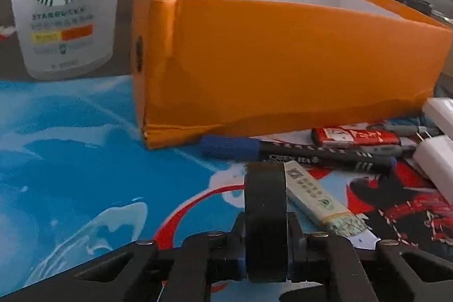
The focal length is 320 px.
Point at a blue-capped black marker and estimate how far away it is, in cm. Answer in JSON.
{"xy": [244, 149], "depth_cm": 21.0}
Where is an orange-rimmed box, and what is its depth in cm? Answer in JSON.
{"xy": [237, 51], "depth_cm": 19.0}
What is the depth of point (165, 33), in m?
0.165
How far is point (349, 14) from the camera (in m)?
0.206
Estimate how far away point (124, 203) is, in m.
0.168
